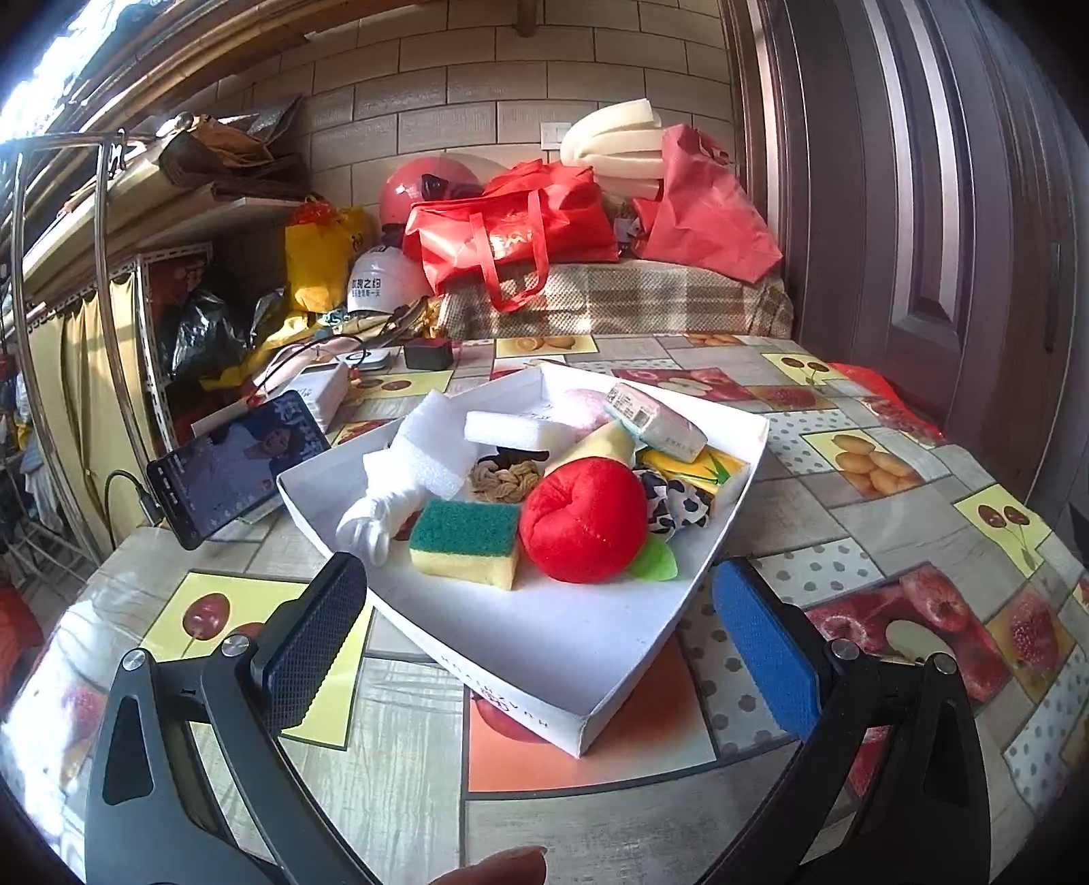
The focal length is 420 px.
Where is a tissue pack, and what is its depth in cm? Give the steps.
Location: (654, 427)
Edge pixels: (641, 443), (665, 405)
Size in pixels = sqrt((665 - 641)^2 + (443 - 405)^2) = 45 px
Actual size: about 2.9 cm
Distance = focal length * actual size / size in pixels = 420 * 2.9 / 45 = 27.1 cm
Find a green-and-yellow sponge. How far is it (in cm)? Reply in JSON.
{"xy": [465, 544], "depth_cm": 21.4}
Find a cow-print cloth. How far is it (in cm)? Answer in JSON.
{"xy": [671, 504], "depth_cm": 23.8}
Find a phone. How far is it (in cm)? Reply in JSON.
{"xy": [235, 467], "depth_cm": 26.6}
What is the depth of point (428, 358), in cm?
58.3
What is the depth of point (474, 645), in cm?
18.8
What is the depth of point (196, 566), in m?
0.219
